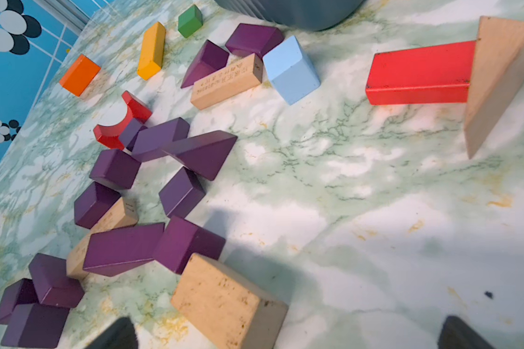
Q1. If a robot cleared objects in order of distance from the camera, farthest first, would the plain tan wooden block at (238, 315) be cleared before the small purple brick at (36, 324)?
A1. no

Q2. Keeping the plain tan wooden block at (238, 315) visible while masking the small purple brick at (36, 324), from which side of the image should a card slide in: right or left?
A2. left

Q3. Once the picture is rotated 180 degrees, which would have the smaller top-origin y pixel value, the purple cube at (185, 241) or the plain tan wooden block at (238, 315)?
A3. the plain tan wooden block

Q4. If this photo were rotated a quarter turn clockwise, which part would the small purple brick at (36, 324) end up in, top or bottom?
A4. top

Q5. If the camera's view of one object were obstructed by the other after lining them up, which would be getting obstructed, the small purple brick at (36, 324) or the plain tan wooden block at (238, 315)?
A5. the small purple brick

